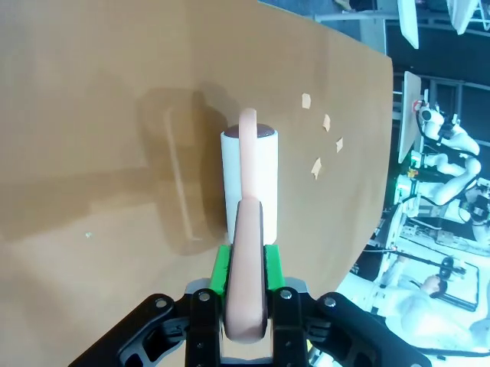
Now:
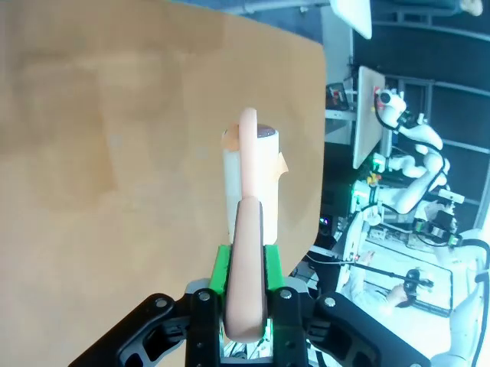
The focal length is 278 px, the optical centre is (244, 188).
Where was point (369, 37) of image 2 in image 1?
[417, 46]
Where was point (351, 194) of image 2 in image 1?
[395, 187]
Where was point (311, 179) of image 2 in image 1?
[384, 167]
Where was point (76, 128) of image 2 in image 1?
[306, 115]
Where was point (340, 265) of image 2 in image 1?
[382, 253]
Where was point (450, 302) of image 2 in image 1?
[476, 297]
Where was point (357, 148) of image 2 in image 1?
[401, 145]
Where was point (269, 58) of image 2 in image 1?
[371, 73]
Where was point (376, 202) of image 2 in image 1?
[416, 195]
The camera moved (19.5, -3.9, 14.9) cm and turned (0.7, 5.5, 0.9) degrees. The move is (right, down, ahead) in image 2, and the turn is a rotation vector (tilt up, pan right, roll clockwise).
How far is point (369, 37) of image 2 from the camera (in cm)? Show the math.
Match in image 1: (417, 46)
Lens distortion: too large to triangulate
Depth by eye ≈ 94.4 cm
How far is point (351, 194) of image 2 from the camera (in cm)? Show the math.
Match in image 1: (395, 187)
Lens distortion: too large to triangulate
Depth by eye ≈ 163.3 cm
